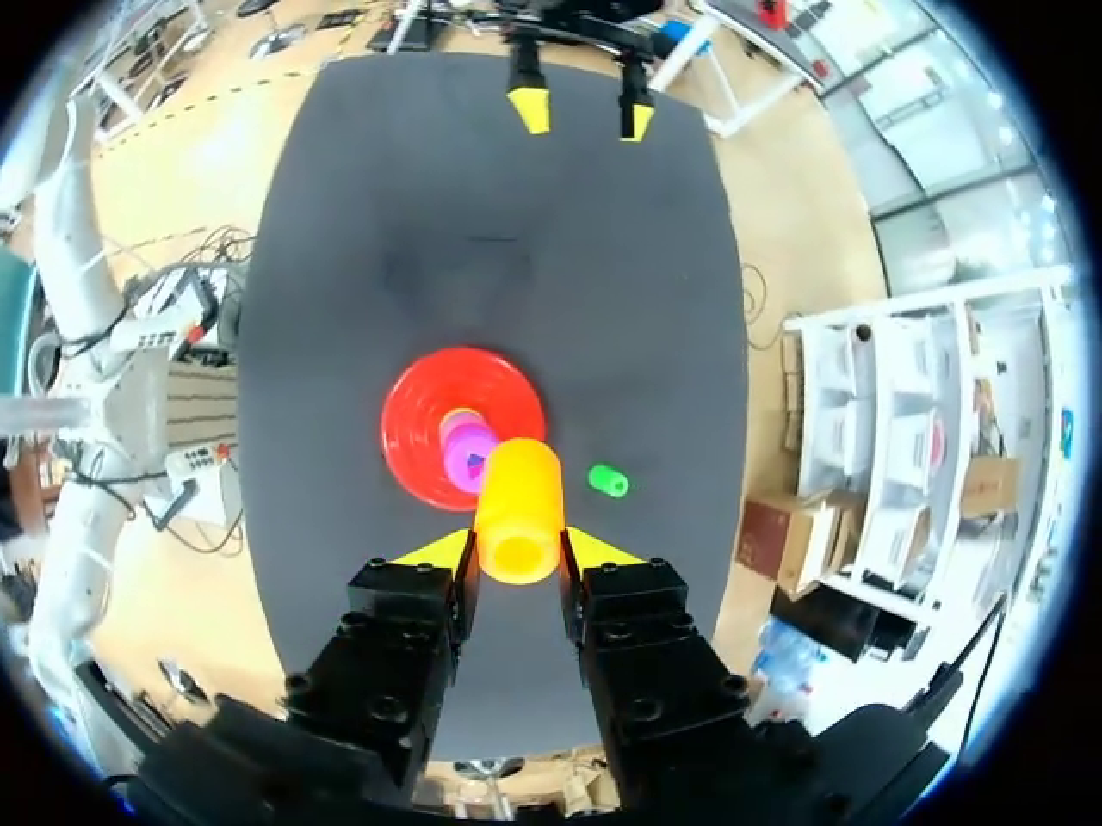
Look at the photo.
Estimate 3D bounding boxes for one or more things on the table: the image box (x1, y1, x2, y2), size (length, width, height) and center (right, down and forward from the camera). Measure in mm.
green cup: [587, 463, 630, 499], [31, 28, 42], [62, 75, 398] mm

